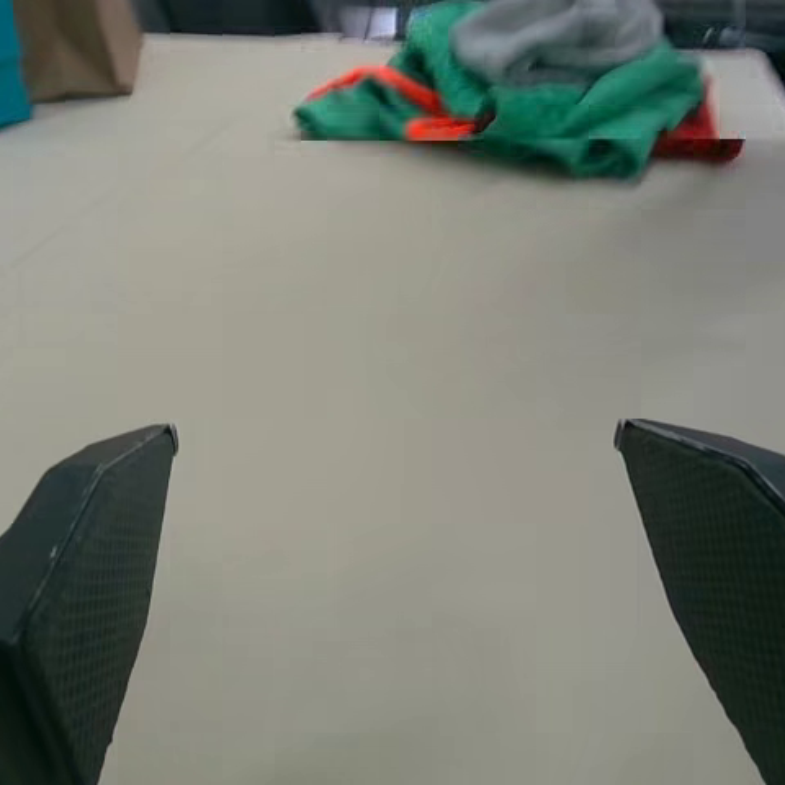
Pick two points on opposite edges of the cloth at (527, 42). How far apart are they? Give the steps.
Actual span ≈ 13.0 cm
Edges: (452, 42), (658, 42)
Span in the image = 658 - 452 = 206 px
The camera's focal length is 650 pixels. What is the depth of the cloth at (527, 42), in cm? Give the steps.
Distance = focal length × actual span / span in the image = 650 × 13.0 / 206 = 41.0 cm
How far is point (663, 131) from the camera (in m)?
0.382
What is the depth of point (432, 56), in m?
0.412
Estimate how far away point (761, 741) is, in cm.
6.7
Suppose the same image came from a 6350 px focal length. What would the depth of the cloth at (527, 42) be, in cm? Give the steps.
Distance = focal length × actual span / span in the image = 6350 × 13.0 / 206 = 400.7 cm
